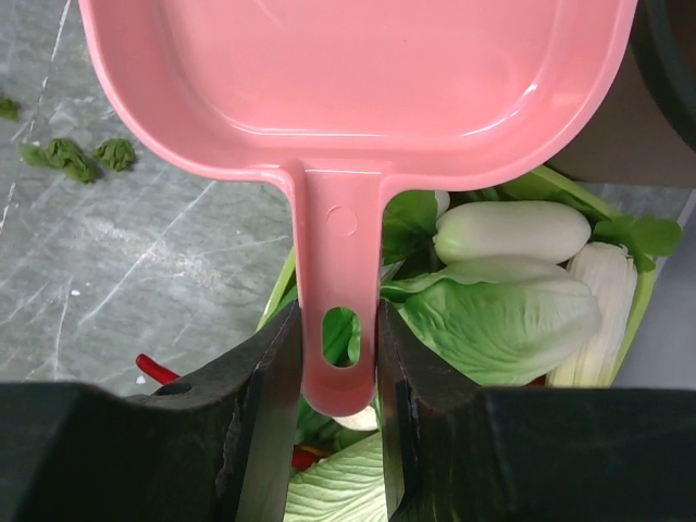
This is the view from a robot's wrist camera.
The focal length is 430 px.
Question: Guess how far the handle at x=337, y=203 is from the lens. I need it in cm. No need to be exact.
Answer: About 12cm.

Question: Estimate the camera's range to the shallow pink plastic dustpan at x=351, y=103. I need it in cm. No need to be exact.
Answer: About 13cm.

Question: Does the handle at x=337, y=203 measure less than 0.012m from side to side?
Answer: Nope.

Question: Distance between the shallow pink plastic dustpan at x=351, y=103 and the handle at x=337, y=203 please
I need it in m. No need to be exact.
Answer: About 0.03m.

